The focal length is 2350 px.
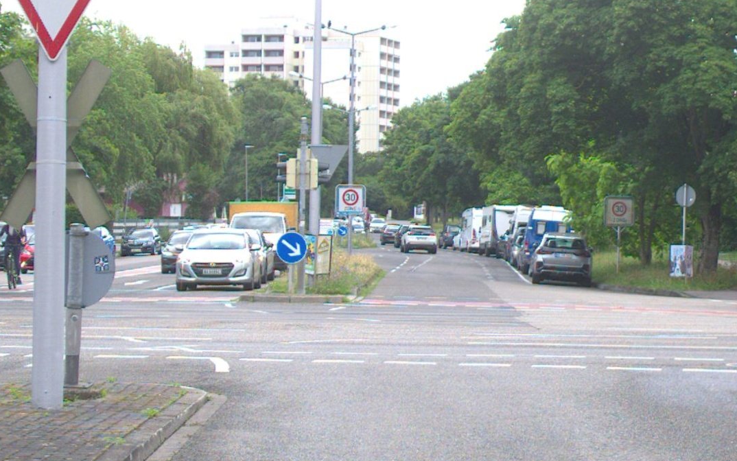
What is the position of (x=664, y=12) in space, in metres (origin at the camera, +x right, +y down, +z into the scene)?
(8.09, -5.91, 64.20)

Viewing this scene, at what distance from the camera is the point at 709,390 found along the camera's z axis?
65.0ft

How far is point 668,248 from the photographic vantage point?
260 feet

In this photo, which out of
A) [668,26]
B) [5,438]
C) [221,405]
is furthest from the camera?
[668,26]

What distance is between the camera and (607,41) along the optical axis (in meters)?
66.4

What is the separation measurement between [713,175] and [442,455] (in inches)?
2155

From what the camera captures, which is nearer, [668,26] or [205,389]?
[205,389]

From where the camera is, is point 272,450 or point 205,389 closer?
point 272,450

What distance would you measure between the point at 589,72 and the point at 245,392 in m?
48.9

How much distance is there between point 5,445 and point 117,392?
343 cm

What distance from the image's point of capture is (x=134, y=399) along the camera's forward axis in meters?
18.1

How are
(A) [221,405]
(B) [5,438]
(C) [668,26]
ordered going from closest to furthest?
(B) [5,438] → (A) [221,405] → (C) [668,26]

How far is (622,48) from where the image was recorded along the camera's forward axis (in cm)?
6597

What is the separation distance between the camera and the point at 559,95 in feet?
220

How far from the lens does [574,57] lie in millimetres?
66776

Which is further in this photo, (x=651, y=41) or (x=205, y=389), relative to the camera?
(x=651, y=41)

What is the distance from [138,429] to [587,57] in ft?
181

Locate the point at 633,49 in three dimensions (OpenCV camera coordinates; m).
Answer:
(7.33, -4.99, 65.08)

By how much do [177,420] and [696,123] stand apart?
5492 cm

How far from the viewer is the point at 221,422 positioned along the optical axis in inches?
672

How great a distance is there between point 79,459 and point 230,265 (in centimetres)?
4008

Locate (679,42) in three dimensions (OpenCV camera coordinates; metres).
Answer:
(8.48, -5.12, 64.23)

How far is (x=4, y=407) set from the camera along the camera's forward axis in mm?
17253
